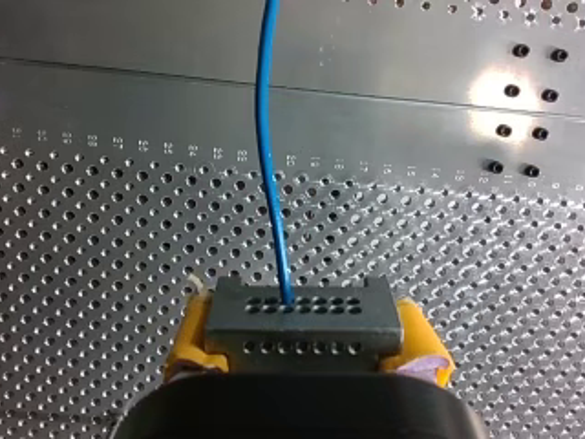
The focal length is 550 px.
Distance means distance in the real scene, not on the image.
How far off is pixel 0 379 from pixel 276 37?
393 millimetres

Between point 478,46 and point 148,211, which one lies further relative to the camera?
point 148,211

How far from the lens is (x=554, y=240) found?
0.469 m

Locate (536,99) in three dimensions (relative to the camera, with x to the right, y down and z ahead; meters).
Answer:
(0.192, -0.094, 0.436)

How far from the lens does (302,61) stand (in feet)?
1.403

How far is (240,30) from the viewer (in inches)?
16.60

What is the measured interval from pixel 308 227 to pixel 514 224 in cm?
17.5

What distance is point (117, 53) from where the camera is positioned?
0.427 meters

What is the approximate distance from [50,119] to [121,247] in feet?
0.382

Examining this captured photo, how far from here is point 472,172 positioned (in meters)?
0.453

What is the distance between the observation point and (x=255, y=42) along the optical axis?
0.424m

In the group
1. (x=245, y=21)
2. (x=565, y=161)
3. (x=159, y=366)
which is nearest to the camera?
(x=245, y=21)

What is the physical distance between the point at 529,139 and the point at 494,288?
131 mm

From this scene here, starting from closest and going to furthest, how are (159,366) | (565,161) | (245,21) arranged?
(245,21) < (565,161) < (159,366)

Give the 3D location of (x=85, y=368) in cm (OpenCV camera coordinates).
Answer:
(-19.0, 13.7, 50.4)

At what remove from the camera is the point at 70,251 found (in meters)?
0.471

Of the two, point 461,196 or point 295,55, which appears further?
point 461,196

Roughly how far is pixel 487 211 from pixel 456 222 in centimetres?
2.7

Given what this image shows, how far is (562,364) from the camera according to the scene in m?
0.504

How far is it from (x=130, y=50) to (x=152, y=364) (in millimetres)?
273

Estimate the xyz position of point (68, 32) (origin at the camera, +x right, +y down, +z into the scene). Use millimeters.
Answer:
(-169, -141, 422)

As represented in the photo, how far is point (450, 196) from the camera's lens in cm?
45.9

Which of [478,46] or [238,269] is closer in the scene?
[478,46]
